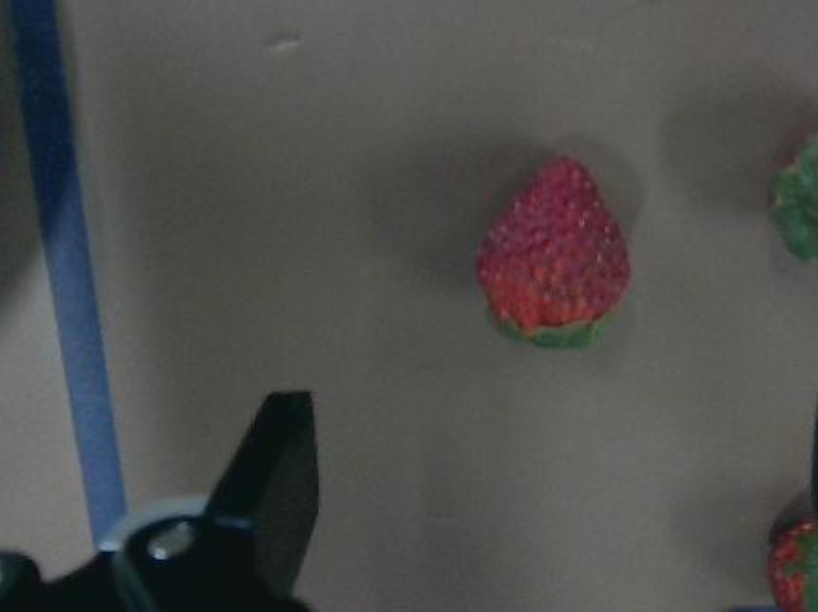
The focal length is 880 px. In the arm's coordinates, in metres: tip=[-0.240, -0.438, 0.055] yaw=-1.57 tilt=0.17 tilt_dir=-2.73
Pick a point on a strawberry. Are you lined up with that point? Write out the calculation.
Strawberry: pixel (553, 270)
Going straight down, the gripper lands at: (549, 349)
Gap right in the picture ~ 0.001 m
Gap up in the picture ~ 0.018 m
Picture right, in the arm's axes = (cos(yaw), sin(yaw)) = (cos(-1.57), sin(-1.57)) = (0.001, -1.000)
Picture up, in the arm's axes = (-sin(yaw), cos(yaw)) = (1.000, 0.001)
Move = gap right * picture right + gap up * picture up = 0.001 * (0.001, -1.000) + 0.018 * (1.000, 0.001) = (0.018, -0.001) m
New position = tip + move = (-0.240, -0.438) + (0.018, -0.001) = (-0.222, -0.439) m
Distance to move = sqrt(0.018**2 + (-0.001)**2) = 0.018 m
Lined up (within 0.02 m)? 0.018 < 0.02, so yes
